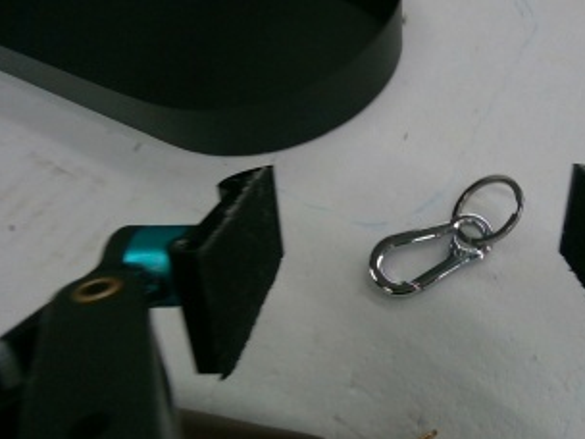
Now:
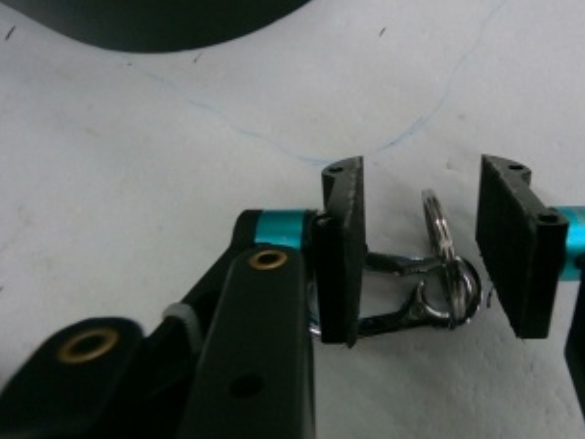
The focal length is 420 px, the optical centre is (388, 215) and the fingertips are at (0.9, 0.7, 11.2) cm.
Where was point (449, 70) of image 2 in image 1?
[454, 160]
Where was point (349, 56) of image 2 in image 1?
[383, 153]
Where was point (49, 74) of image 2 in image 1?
[165, 173]
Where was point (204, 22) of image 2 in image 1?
[283, 133]
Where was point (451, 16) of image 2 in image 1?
[451, 125]
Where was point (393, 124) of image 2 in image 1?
[419, 197]
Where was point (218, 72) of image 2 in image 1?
[290, 167]
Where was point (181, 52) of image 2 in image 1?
[263, 155]
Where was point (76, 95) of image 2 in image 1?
[186, 186]
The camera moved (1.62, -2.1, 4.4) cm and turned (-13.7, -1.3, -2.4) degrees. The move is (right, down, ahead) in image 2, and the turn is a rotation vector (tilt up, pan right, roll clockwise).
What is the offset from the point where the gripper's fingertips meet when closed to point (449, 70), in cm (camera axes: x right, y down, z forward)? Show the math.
In image 1: (454, 160)
Lens distortion: small
Corrected for the turn = (454, 160) rotated by (13.7, 1.3, 2.4) degrees = (473, 55)
Shift in x = 473 − 449 = 24 px
Pixels from centre = 473 − 388 = 85 px
Depth = (focal length × move right − pixels from centre × move ahead) ÷ shift = (420 × 1.62 − 85 × 4.4) ÷ 24 = (680.4 − 374) ÷ 24 = 306.4 ÷ 24 = 12.8 cm
Right of the camera = (x − centre x) × depth ÷ focal length = (449 − 388) × 12.8 ÷ 420 = 1.9 cm
Down from the camera = (y − centre y) × depth ÷ focal length = (70 − 215) × 12.8 ÷ 420 = -4.4 cm
From the fingertips = (right, down, depth) − fingertips = (1.9, -4.4, 12.8) − (0.9, 0.7, 11.2) = (1.0, -5.1, 1.6) cm
If I closed now, would that point be between the fingertips? no
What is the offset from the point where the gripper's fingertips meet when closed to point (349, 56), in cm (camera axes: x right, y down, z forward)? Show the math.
In image 1: (383, 153)
Lens distortion: small
Corrected for the turn = (383, 153) rotated by (13.7, 1.3, 2.4) degrees = (398, 45)
Shift in x = 398 − 349 = 49 px
Pixels from centre = 398 − 388 = 10 px
Depth = (focal length × move right − pixels from centre × move ahead) ÷ shift = (420 × 1.62 − 10 × 4.4) ÷ 49 = (680.4 − 44) ÷ 49 = 636.4 ÷ 49 = 13.0 cm
Right of the camera = (x − centre x) × depth ÷ focal length = (349 − 388) × 13.0 ÷ 420 = -1.2 cm
Down from the camera = (y − centre y) × depth ÷ focal length = (56 − 215) × 13.0 ÷ 420 = -4.9 cm
From the fingertips = (right, down, depth) − fingertips = (-1.2, -4.9, 13.0) − (0.9, 0.7, 11.2) = (-2.1, -5.6, 1.8) cm
If I closed now, would that point be between the fingertips? no
